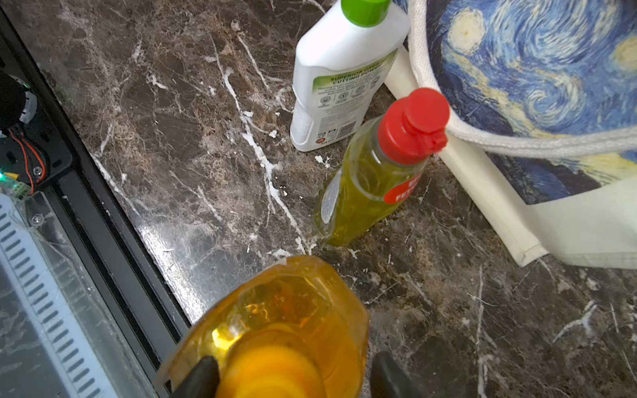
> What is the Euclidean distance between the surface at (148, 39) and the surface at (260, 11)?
0.150 m
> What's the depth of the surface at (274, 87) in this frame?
0.350 m
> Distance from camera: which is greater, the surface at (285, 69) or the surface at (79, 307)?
the surface at (285, 69)
